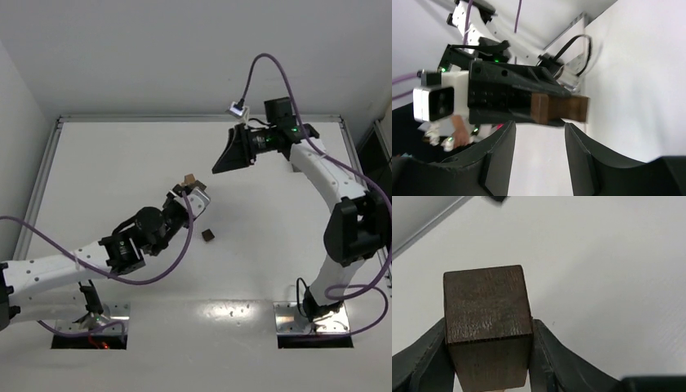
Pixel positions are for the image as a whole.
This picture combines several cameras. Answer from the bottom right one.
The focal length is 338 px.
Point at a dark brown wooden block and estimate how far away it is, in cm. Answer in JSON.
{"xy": [486, 327], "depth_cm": 11.8}
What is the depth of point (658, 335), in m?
0.391
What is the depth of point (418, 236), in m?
0.692
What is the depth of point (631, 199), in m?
0.532
